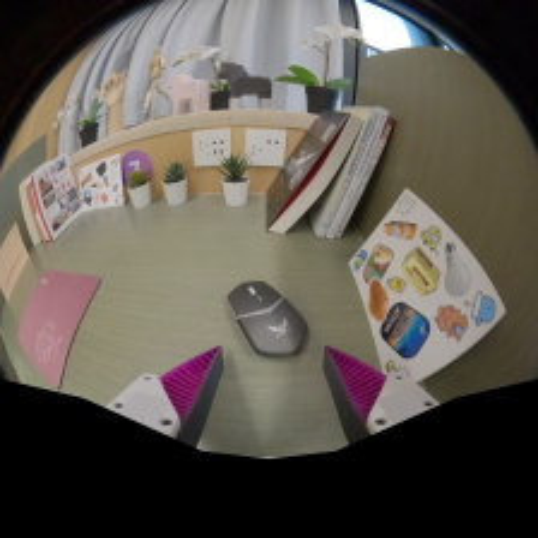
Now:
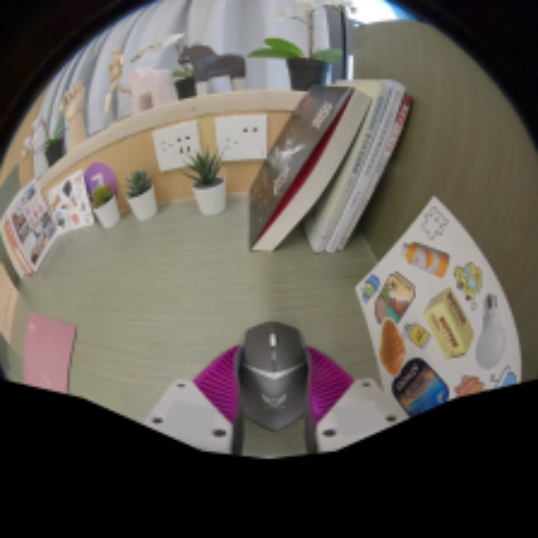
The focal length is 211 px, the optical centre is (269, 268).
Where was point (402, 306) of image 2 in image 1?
[384, 266]
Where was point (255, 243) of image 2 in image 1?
[271, 226]
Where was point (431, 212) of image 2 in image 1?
[403, 199]
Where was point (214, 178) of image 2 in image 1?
[241, 177]
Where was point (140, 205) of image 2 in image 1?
[173, 192]
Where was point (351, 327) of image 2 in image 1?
[345, 288]
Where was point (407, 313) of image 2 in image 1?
[388, 271]
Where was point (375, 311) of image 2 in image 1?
[364, 275]
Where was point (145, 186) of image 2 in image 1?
[180, 175]
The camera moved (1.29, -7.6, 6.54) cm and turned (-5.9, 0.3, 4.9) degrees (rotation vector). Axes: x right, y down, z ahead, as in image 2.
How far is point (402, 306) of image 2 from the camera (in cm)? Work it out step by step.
Same point in image 1: (384, 266)
Lens distortion: too large to triangulate
Estimated depth ≈ 17.4 cm
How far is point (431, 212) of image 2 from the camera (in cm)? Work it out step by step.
Same point in image 1: (403, 199)
Lens distortion: too large to triangulate
Estimated depth ≈ 15.2 cm
